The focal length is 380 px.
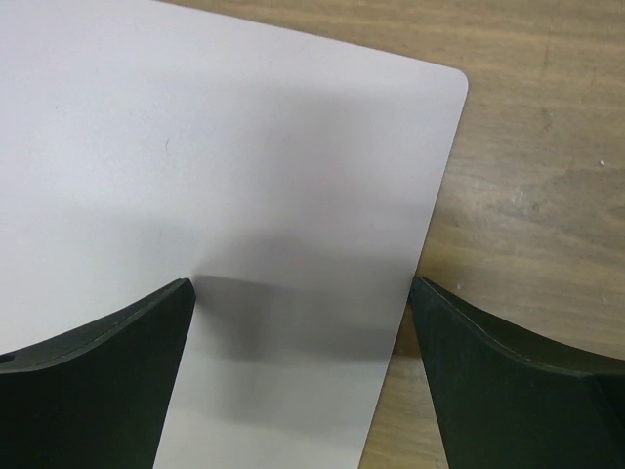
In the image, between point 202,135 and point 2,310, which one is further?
point 2,310

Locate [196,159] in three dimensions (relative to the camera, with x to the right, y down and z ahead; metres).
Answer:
(-0.049, -0.032, 0.159)

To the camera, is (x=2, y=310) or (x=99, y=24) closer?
(x=99, y=24)

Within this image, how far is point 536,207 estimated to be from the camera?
0.461 feet

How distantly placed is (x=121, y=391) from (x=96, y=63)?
13.6cm

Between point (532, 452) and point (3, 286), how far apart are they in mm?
224

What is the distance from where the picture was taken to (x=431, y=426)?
16.0cm

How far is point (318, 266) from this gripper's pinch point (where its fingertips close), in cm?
1.3

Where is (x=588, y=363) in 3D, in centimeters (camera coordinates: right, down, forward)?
(4.6, 2.2, 6.4)

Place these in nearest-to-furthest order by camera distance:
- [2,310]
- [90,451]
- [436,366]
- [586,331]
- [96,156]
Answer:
[90,451], [436,366], [586,331], [96,156], [2,310]

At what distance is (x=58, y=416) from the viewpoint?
7.2cm

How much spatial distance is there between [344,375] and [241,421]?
54 mm

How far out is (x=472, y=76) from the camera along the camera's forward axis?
13.8 centimetres

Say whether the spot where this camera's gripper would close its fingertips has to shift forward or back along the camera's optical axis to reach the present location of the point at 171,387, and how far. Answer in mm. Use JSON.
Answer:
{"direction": "back", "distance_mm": 23}

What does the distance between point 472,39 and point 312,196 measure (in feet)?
0.265

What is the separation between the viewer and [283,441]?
17.1 centimetres

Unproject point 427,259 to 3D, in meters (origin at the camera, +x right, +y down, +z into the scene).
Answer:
(0.044, 0.009, 0.150)

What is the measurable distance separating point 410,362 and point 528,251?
63mm

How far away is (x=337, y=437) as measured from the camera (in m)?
0.167

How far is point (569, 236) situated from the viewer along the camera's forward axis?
0.140m

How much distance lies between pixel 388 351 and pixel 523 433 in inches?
3.52

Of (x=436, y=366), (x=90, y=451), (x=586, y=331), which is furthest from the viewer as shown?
(x=586, y=331)

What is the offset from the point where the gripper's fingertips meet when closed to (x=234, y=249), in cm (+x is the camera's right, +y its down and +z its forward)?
(-2.8, -1.4, 1.3)

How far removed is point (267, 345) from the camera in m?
0.166

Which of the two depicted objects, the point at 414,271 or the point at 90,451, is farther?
the point at 414,271

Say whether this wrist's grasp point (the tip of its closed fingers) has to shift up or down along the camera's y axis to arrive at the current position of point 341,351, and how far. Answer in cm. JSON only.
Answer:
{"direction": "down", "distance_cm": 2.8}

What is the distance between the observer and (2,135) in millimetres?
172
